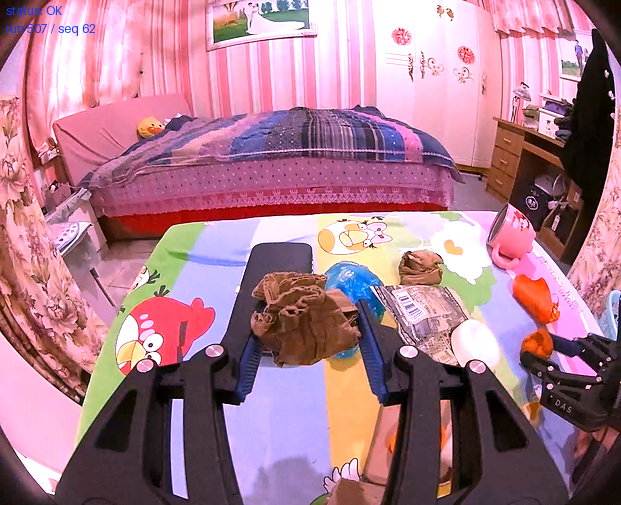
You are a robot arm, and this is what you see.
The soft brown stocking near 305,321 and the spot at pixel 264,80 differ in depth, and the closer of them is the soft brown stocking near 305,321.
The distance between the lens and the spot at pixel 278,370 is nineteen centimetres.
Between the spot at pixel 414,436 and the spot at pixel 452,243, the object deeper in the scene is the spot at pixel 452,243.
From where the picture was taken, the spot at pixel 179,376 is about six centimetres away.
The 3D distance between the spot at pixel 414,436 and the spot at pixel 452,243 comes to thirty-five centimetres.
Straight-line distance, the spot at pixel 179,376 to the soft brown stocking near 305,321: five centimetres.
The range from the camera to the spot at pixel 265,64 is two hundred eighteen centimetres.
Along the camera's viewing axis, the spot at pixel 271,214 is one hundred nine centimetres out.
